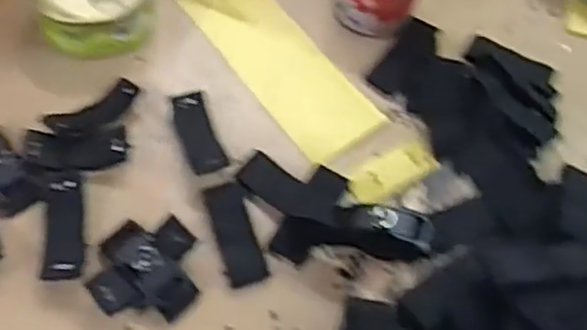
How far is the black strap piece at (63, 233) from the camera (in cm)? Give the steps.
Edges: (67, 172), (62, 280)
Actual size ≈ 6.4 cm
Size in the image = √((67 - 62)² + (280 - 172)²) = 108 px
Focal length ≈ 690 px
Distance = focal length × actual size / size in the image = 690 × 6.4 / 108 = 40.9 cm
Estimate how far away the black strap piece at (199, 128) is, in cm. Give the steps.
Edges: (181, 94), (214, 173)
Actual size ≈ 5.6 cm
Size in the image = √((214 - 181)² + (173 - 94)²) = 86 px
Distance = focal length × actual size / size in the image = 690 × 5.6 / 86 = 44.9 cm
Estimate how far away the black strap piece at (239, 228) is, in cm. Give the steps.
Edges: (219, 184), (251, 285)
Actual size ≈ 6.4 cm
Size in the image = √((251 - 219)² + (285 - 184)²) = 106 px
Distance = focal length × actual size / size in the image = 690 × 6.4 / 106 = 41.7 cm
